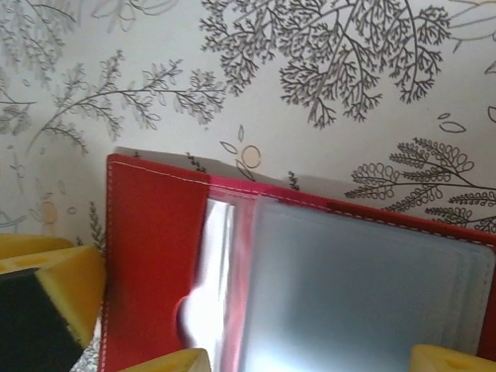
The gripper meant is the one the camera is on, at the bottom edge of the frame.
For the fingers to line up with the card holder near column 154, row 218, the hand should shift 6 centimeters left.
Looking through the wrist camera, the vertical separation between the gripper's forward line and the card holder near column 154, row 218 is 1 centimeter up.
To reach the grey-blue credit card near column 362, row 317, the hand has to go right.
